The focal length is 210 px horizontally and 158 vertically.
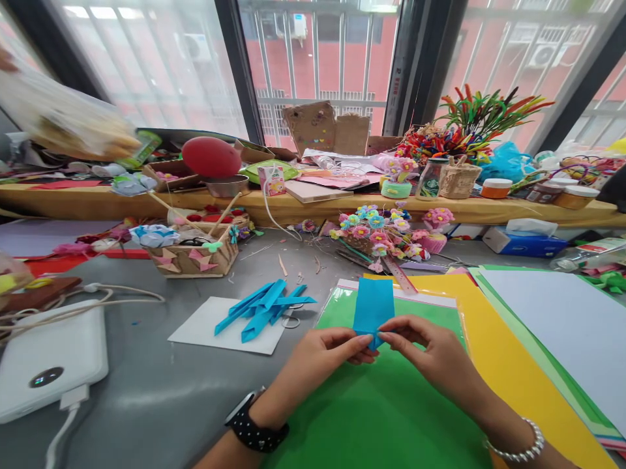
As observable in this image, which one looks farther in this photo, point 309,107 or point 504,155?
point 309,107

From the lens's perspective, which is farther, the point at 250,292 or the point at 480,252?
the point at 480,252

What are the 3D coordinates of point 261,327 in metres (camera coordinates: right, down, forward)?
(-0.069, 0.174, 0.310)

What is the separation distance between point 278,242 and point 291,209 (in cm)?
11.4

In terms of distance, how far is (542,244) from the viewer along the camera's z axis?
418 mm

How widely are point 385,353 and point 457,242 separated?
451 millimetres

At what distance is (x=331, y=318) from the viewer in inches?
13.18

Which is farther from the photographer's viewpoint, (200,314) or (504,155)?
(504,155)

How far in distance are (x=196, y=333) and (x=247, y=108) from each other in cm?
110.1

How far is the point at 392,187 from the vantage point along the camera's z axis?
460 millimetres

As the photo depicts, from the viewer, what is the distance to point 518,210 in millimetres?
433

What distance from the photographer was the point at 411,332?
0.231m

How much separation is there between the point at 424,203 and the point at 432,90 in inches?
29.32

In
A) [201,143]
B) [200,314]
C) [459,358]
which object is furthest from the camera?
[201,143]

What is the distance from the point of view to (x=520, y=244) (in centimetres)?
42.6

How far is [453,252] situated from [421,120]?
2.626 ft

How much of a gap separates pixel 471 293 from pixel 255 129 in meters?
1.150

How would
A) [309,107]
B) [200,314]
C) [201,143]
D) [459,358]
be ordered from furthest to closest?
[309,107]
[201,143]
[200,314]
[459,358]

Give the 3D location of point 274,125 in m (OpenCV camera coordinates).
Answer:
(-0.182, -0.714, 1.045)

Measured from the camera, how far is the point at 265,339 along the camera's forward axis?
0.299 meters

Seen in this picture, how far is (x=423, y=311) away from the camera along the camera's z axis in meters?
0.316

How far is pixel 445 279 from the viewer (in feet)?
1.199

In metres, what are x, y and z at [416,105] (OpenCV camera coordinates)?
(0.430, -0.718, 0.782)
